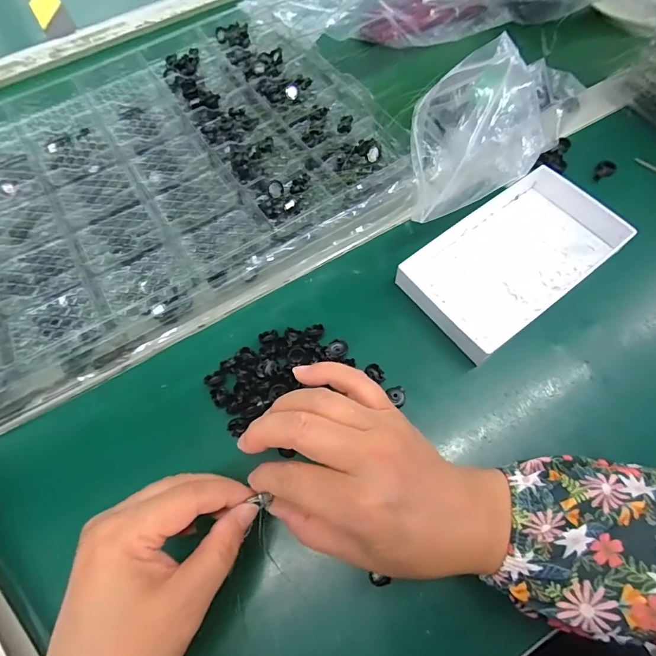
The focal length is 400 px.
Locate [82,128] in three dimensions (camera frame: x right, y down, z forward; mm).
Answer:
(-252, -205, 413)

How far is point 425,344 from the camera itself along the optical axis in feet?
1.050

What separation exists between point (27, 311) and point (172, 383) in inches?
4.78

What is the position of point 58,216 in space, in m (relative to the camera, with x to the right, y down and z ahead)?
(-0.239, -0.099, 0.358)

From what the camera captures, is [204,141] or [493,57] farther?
[204,141]

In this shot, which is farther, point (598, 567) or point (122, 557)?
point (598, 567)

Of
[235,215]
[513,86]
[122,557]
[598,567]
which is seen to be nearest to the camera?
[122,557]

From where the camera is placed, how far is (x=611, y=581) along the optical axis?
8.05 inches

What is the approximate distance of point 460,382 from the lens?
31.1 centimetres

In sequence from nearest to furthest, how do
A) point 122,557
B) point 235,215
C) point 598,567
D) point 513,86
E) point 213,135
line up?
point 122,557, point 598,567, point 513,86, point 235,215, point 213,135

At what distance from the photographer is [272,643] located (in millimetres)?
249

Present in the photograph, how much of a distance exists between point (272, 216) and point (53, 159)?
236 millimetres

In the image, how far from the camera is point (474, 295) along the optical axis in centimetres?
34.1

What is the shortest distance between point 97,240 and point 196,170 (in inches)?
4.29

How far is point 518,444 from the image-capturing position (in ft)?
0.954

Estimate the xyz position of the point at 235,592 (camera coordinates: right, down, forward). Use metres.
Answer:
(-0.060, 0.170, 0.259)

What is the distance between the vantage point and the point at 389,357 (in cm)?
31.7

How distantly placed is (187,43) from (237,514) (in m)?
0.478

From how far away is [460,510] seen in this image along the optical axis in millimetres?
207

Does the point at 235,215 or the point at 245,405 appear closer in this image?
the point at 245,405

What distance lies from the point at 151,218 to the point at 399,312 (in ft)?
0.759

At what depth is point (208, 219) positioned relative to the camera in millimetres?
348

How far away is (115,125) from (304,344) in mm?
310
